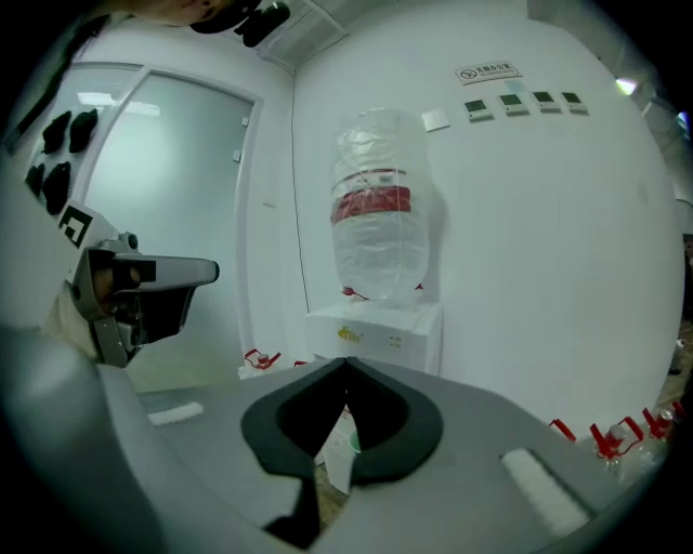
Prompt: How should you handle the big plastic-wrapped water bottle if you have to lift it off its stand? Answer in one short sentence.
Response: Support it firmly with two arms and turn its neck upward as soon as it lifts clear, so any water inside doesn't spill.

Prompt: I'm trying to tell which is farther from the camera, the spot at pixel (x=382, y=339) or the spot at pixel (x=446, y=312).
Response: spot at pixel (x=446, y=312)

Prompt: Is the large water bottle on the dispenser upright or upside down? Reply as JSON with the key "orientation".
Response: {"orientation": "upside down"}

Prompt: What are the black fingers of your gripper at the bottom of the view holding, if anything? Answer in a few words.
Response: Nothing.

